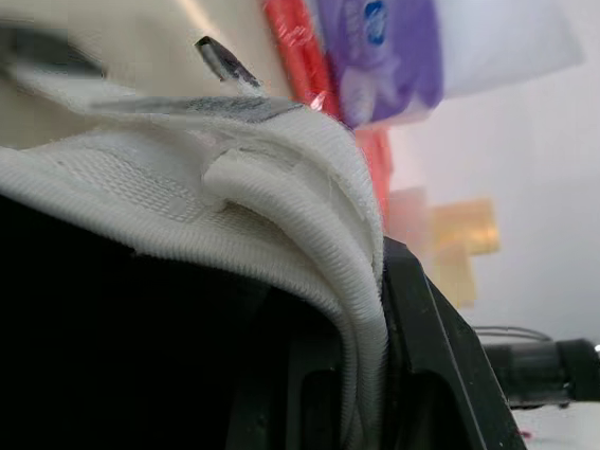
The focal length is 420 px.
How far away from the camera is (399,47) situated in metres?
0.263

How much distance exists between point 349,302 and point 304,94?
22.2 cm

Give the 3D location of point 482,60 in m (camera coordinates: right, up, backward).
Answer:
(0.131, 0.118, -0.293)

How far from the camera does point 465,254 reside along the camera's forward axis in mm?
362

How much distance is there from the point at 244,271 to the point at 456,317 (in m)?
0.034

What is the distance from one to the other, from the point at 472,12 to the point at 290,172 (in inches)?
11.48

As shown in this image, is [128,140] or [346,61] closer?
[128,140]

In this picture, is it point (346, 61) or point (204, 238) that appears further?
point (346, 61)

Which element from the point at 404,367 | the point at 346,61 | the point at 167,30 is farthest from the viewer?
the point at 346,61

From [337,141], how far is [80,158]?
42 millimetres

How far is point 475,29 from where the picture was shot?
0.289 metres

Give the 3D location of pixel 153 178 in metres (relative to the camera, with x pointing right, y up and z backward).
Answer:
(-0.024, 0.008, -0.068)

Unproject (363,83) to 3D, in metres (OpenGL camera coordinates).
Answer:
(0.042, 0.094, -0.274)

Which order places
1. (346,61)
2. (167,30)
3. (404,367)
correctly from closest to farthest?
(404,367), (167,30), (346,61)

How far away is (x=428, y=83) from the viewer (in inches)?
11.10

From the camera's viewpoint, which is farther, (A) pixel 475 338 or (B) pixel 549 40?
(B) pixel 549 40

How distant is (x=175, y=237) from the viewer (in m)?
0.061

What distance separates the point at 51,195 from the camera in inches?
2.39

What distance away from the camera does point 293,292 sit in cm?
6.1

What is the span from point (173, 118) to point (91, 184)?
0.023 metres

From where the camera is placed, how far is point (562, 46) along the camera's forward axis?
284mm

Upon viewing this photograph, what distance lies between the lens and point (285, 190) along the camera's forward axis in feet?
0.194

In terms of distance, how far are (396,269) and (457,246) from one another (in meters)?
0.321
